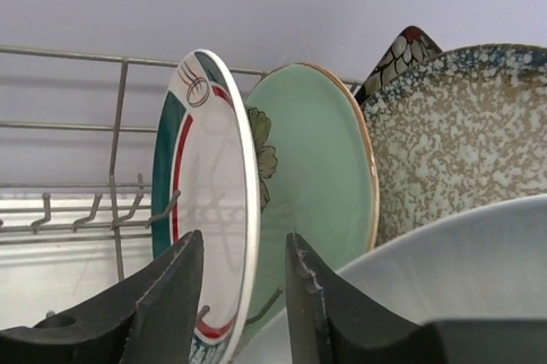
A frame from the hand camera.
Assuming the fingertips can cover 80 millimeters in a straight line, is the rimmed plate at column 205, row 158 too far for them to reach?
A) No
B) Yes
B

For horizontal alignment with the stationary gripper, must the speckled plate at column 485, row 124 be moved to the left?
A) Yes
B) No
A

